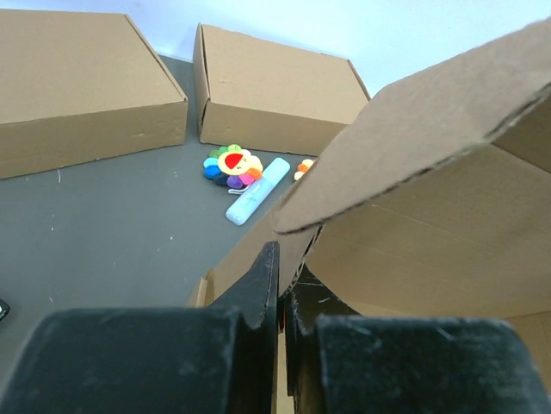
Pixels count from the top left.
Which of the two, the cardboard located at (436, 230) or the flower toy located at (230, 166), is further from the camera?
the flower toy
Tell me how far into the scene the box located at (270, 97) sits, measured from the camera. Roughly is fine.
roughly 17 inches
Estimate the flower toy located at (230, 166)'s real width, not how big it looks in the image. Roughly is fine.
roughly 3 inches
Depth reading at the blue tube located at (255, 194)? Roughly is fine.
roughly 15 inches
